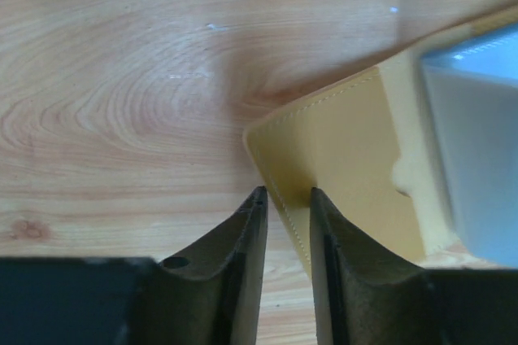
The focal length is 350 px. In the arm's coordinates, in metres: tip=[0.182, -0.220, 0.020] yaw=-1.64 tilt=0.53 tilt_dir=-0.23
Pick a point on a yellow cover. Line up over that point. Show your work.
Yellow cover: pixel (346, 141)
Going straight down, the gripper lands at: (287, 191)
Error right in the picture ≈ 0.026 m
Error up in the picture ≈ 0.022 m
Picture right, in the arm's axes = (cos(yaw), sin(yaw)) = (cos(-1.64), sin(-1.64)) = (-0.069, -0.998)
Picture up, in the arm's axes = (-sin(yaw), cos(yaw)) = (0.998, -0.069)
Move = error right × picture right + error up × picture up = 0.026 × (-0.069, -0.998) + 0.022 × (0.998, -0.069) = (0.020, -0.027) m
Target = tip + move = (0.182, -0.220) + (0.020, -0.027) = (0.202, -0.247) m
Distance to move = √(0.020² + (-0.027)²) = 0.034 m
Lined up before moving (within 0.02 m)? 0.034 ≥ 0.02, so no
